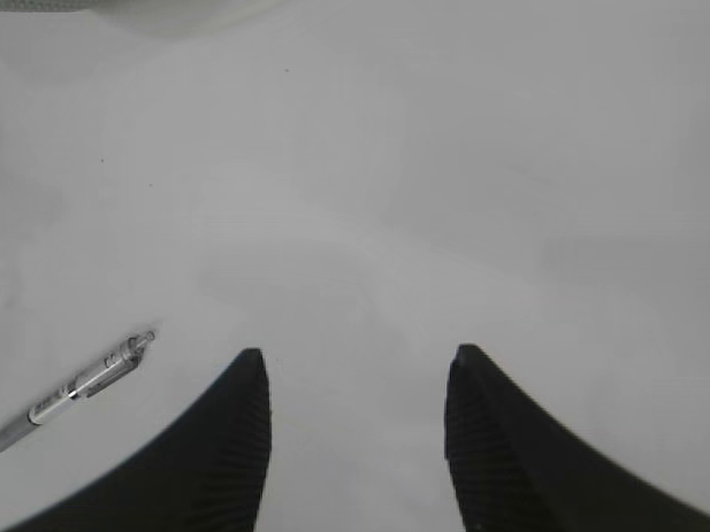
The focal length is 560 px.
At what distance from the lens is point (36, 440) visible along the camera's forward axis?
14.12 inches

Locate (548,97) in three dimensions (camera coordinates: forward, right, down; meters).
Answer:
(0.257, 0.089, -0.078)

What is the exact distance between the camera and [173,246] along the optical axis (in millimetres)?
309

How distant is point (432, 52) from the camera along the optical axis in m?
0.261

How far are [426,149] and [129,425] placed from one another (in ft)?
0.781

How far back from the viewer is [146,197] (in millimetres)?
305

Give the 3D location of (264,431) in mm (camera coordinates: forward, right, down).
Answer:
(112, -18, 32)

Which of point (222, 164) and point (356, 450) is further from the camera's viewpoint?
point (356, 450)

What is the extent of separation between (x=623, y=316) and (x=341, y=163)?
157 mm

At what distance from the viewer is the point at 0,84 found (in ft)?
0.993

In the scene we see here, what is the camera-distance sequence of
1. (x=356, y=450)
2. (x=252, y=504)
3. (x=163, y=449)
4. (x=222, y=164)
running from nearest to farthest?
(x=163, y=449), (x=252, y=504), (x=222, y=164), (x=356, y=450)

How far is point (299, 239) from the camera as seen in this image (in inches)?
11.64

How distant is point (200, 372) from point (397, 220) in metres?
0.144

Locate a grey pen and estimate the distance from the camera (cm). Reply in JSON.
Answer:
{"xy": [76, 391], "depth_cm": 33.2}

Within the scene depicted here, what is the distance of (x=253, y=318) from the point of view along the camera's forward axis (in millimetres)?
312

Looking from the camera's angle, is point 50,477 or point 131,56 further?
point 50,477

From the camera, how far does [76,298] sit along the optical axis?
0.328m

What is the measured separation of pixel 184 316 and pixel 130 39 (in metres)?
0.148
